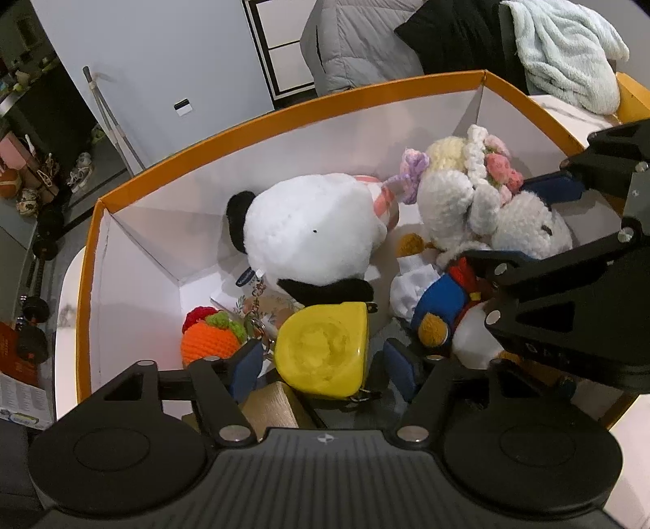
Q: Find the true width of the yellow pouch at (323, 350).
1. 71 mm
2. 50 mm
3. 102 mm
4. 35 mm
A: 2
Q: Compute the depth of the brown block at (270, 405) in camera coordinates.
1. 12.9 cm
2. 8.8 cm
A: 1
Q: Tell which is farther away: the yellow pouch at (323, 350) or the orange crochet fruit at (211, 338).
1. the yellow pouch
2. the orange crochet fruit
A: 2
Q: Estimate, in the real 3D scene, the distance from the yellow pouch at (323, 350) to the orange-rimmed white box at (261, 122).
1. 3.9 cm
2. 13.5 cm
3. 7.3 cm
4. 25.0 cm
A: 2
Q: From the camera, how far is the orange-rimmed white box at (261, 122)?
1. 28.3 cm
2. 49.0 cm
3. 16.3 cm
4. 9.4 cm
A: 3
